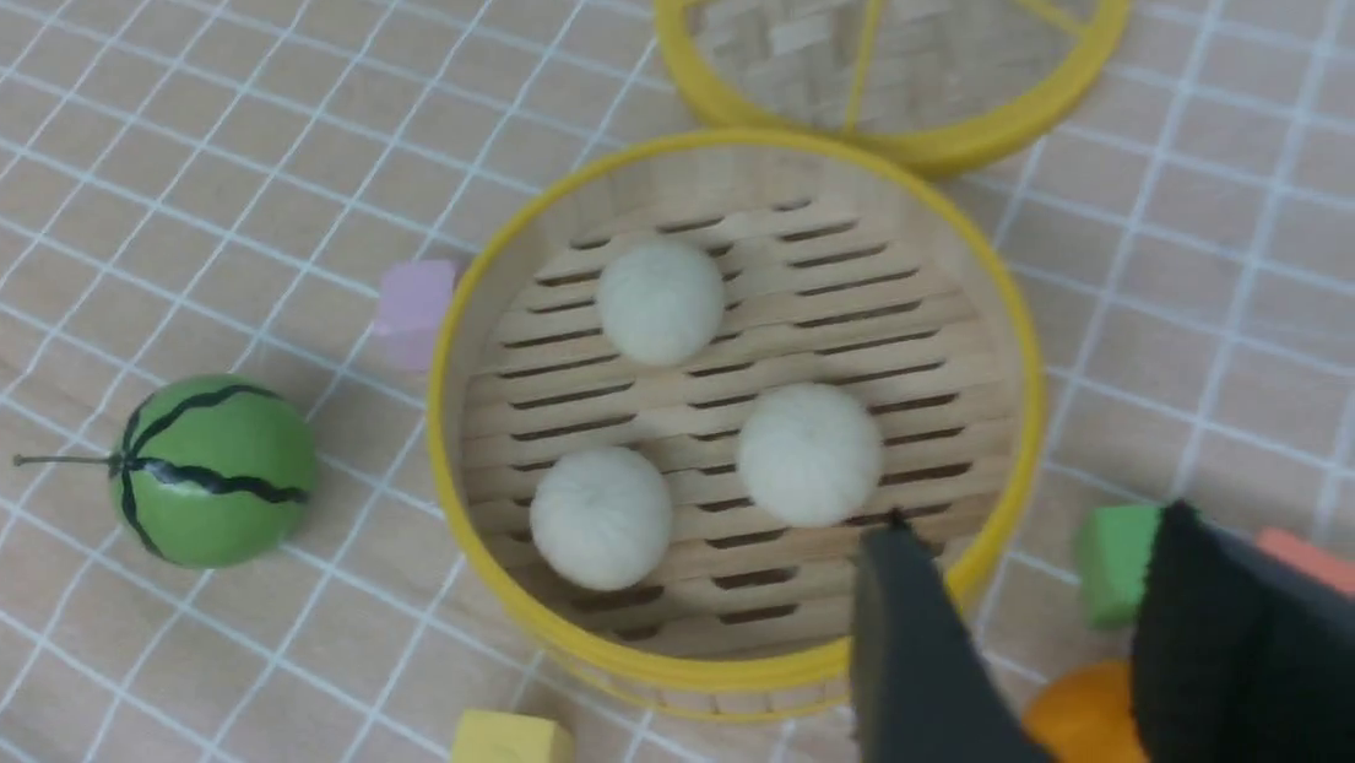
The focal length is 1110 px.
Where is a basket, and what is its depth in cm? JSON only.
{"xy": [878, 310], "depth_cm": 44.7}
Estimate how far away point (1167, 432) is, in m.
0.426
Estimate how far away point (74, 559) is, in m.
0.493
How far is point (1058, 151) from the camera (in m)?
0.489
